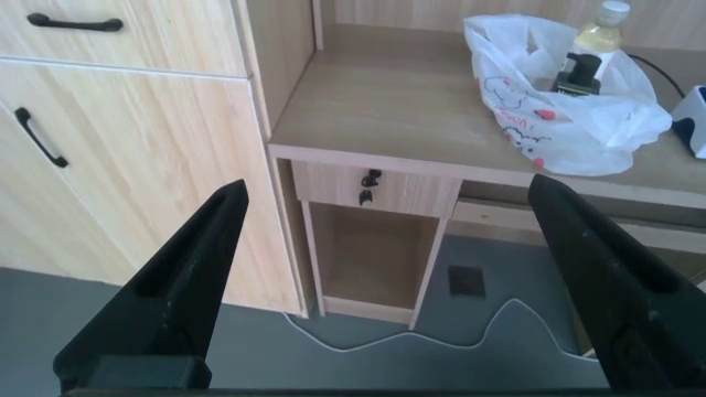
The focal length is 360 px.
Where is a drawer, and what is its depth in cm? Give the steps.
Location: (408, 193)
Endpoints: (295, 180), (456, 199)
Size in the image = sqrt((456 - 295)^2 + (199 - 180)^2) = 162 px
True size: about 28.1 cm
Depth = focal length * true size / size in the image = 360 * 28.1 / 162 = 62.4 cm
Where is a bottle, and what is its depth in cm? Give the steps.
Location: (599, 39)
Endpoints: (585, 26), (619, 45)
Size in the image = sqrt((619 - 585)^2 + (45 - 26)^2) = 39 px
True size: about 5.8 cm
Depth = focal length * true size / size in the image = 360 * 5.8 / 39 = 53.5 cm
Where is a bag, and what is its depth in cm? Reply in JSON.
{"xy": [579, 133], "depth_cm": 50.8}
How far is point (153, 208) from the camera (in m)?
0.726
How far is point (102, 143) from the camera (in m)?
0.613
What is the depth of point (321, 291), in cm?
94.5
